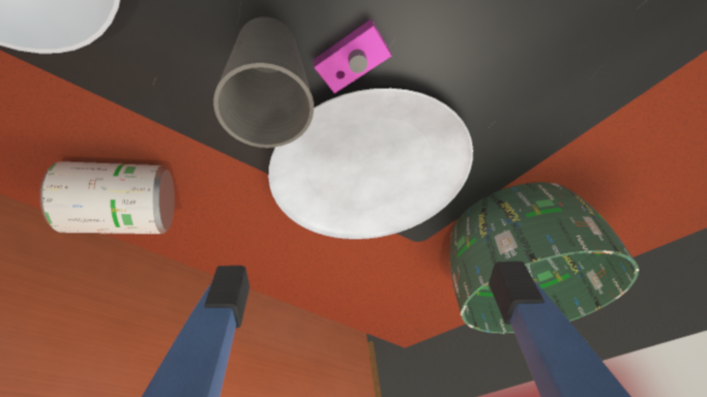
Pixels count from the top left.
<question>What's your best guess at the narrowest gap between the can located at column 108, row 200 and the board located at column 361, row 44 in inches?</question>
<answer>8</answer>
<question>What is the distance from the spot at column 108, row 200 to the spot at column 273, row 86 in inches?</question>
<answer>8</answer>
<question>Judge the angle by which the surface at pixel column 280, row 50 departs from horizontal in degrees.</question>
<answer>83</answer>
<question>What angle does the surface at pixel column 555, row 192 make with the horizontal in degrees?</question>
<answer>75</answer>
